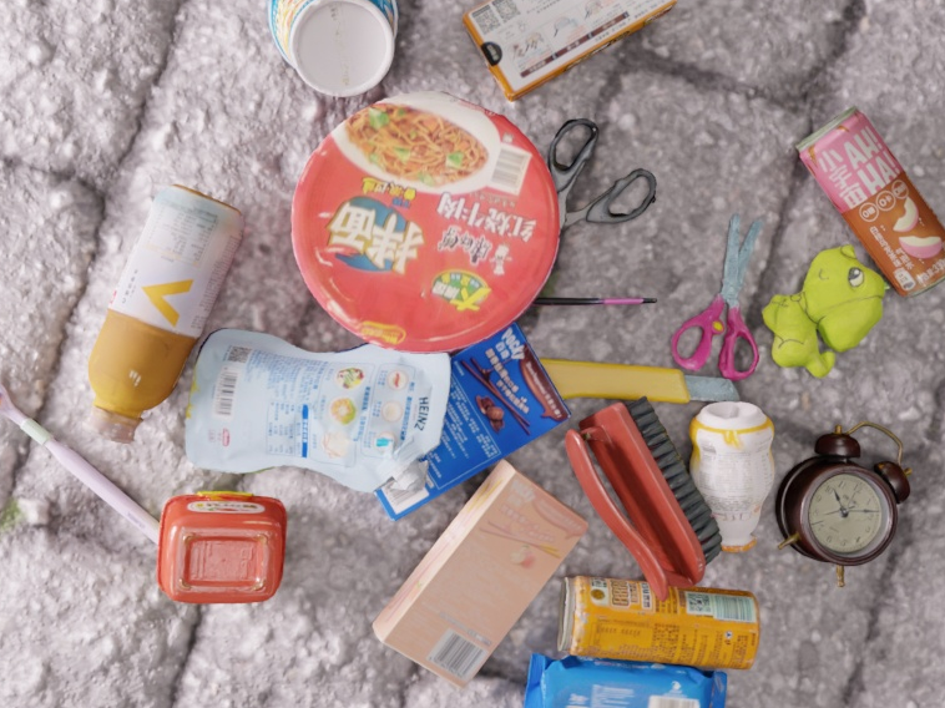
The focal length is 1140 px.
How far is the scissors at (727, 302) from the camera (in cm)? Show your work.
Opposite edges: (736, 215), (731, 381)
True span across the line of sight ≈ 13.0 cm
Apparent span = √((736 - 731)² + (381 - 215)²) = 166 px
Depth = focal length · true span / apparent span = 1140 · 13.0 / 166 = 89.3 cm
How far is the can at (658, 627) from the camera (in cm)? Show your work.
Opposite edges: (560, 612), (758, 633)
True span across the line of sight ≈ 14.9 cm
Apparent span = √((758 - 560)² + (633 - 612)²) = 199 px
Depth = focal length · true span / apparent span = 1140 · 14.9 / 199 = 85.4 cm
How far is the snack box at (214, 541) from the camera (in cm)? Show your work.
Opposite edges: (158, 547), (285, 547)
True span across the line of sight ≈ 9.2 cm
Apparent span = 285 - 158 = 127 px
Depth = focal length · true span / apparent span = 1140 · 9.2 / 127 = 82.6 cm
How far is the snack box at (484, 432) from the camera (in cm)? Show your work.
Opposite edges: (376, 491), (555, 385)
True span across the line of sight ≈ 15.6 cm
Apparent span = √((555 - 376)² + (491 - 385)²) = 208 px
Depth = focal length · true span / apparent span = 1140 · 15.6 / 208 = 85.5 cm
